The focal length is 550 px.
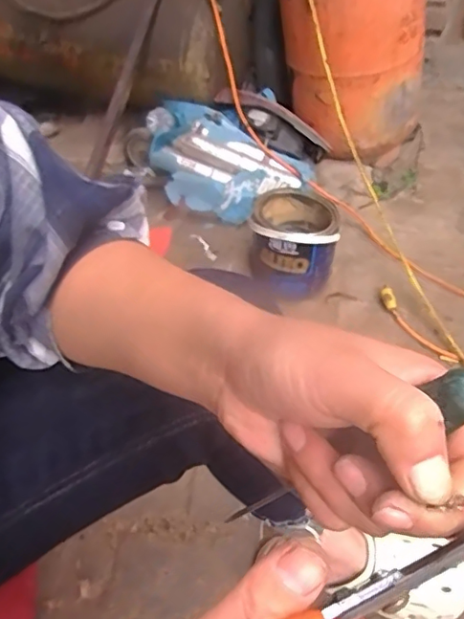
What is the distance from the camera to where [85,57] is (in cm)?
128.4

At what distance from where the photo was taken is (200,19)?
3.990 ft

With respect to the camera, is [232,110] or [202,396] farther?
[232,110]

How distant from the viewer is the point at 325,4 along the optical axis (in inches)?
43.07

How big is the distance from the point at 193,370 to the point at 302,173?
101.9 cm

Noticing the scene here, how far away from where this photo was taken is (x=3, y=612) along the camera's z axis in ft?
1.843

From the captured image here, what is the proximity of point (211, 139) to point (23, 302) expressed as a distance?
97.4 cm

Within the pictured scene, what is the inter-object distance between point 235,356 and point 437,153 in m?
1.318

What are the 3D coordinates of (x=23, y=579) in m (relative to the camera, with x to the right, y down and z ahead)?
(-0.230, 0.302, 0.609)

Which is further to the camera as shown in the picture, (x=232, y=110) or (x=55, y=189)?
(x=232, y=110)

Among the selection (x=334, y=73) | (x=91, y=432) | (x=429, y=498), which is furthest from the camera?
(x=334, y=73)

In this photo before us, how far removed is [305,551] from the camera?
0.162 metres

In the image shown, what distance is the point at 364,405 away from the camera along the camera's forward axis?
0.558 feet

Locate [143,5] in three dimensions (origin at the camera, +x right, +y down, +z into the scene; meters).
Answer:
(-0.190, -0.663, 1.266)

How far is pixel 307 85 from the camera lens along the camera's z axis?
125.6 cm

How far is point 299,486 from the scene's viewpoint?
20.9cm

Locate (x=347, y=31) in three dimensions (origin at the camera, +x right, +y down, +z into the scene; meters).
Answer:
(0.235, -0.551, 1.113)

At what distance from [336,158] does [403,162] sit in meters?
0.197

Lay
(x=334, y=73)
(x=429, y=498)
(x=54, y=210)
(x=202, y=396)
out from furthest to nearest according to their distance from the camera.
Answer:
(x=334, y=73)
(x=54, y=210)
(x=202, y=396)
(x=429, y=498)

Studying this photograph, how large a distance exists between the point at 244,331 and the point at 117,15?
4.162 ft

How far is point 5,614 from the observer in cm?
56.3

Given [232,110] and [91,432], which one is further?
[232,110]

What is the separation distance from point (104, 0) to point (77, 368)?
1.178m
